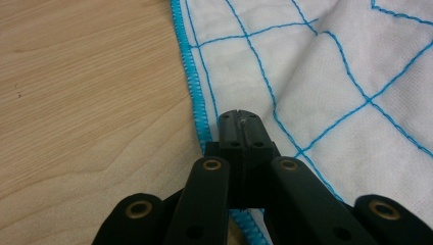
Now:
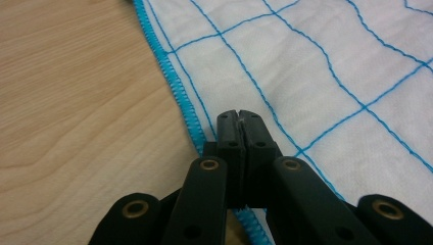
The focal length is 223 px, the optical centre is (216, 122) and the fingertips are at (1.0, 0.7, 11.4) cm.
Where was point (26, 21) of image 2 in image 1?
[82, 23]
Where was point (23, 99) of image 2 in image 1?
[87, 102]
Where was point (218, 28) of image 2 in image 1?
[246, 29]
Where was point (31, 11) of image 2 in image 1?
[86, 12]
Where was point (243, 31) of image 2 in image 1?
[270, 36]
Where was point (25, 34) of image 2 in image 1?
[82, 35]
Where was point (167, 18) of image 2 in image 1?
[199, 13]
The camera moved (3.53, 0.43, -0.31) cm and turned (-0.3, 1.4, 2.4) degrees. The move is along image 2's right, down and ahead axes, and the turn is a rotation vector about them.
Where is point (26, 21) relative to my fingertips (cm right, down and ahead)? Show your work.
Same point in image 1: (82, 23)
Lens distortion: small
Without the rotation = (82, 23) rotated by (0.3, -1.4, -2.4) degrees = (70, 26)
Parallax in x = 70 - 26 = 44 px
Pixels from centre = 70 - 216 = -146 px
Depth = (focal length × move right - pixels from centre × move ahead) / parallax = (223 × 3.53 - (-146) × (-0.31)) / 44 = (787.19 - 45.26) / 44 = 741.93 / 44 = 16.9 cm
Right of the camera ≈ -14.6 cm
Down from the camera ≈ -7.7 cm
From the fingertips = (right, down, depth) - fingertips = (-14.6, -7.7, 16.9) - (1.0, 0.7, 11.4) = (-15.6, -8.4, 5.5) cm
If I closed now, would that point be between the fingertips? no
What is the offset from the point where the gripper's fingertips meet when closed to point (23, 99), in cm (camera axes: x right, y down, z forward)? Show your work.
Same point in image 1: (87, 102)
Lens distortion: small
Without the rotation = (87, 102) rotated by (0.3, -1.4, -2.4) degrees = (79, 106)
Parallax in x = 79 - 23 = 56 px
Pixels from centre = 79 - 216 = -137 px
Depth = (focal length × move right - pixels from centre × move ahead) / parallax = (223 × 3.53 - (-137) × (-0.31)) / 56 = (787.19 - 42.47) / 56 = 744.72 / 56 = 13.3 cm
Right of the camera ≈ -11.7 cm
Down from the camera ≈ -1.4 cm
From the fingertips = (right, down, depth) - fingertips = (-11.7, -1.4, 13.3) - (1.0, 0.7, 11.4) = (-12.7, -2.1, 1.9) cm
If I closed now, would that point be between the fingertips? no
